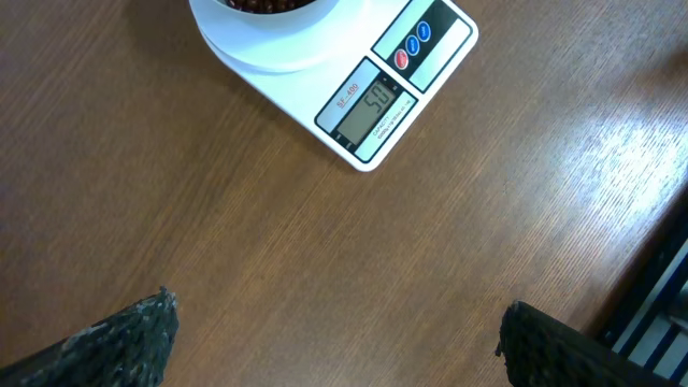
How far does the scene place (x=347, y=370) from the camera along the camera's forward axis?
28.9 cm

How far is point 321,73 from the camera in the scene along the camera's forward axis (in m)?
0.276

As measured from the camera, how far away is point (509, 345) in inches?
3.82

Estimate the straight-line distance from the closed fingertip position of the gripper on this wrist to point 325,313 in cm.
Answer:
20.8

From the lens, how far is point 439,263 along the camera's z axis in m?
0.290

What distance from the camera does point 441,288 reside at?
0.289m

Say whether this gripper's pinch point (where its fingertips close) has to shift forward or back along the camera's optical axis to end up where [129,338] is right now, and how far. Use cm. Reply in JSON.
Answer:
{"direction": "back", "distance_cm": 2.1}

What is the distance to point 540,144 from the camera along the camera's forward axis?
0.291 meters

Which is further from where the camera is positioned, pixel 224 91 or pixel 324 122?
pixel 224 91

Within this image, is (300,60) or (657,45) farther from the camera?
(657,45)

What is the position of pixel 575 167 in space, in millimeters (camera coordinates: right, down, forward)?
(194, -23, 290)

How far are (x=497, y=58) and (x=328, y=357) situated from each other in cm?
29.0

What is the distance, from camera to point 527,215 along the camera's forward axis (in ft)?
0.949

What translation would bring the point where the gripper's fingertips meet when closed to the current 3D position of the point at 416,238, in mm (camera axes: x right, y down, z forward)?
(61, 3, 196)

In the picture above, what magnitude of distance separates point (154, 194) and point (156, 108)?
2.98 inches

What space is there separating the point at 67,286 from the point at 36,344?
0.183 ft

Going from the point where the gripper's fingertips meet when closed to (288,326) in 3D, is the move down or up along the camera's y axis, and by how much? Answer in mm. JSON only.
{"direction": "down", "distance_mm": 77}

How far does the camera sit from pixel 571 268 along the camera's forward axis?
286mm

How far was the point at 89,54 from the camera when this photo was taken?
31.0cm

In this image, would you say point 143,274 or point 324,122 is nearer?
point 324,122

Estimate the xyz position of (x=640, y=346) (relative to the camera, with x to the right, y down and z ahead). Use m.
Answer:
(0.233, 0.120, 0.271)

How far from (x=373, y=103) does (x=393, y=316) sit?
17.5 centimetres

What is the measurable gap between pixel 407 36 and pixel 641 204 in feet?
0.781

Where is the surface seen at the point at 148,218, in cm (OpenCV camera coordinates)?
(-16.9, 2.1, 30.1)

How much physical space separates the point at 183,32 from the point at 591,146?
36.6cm
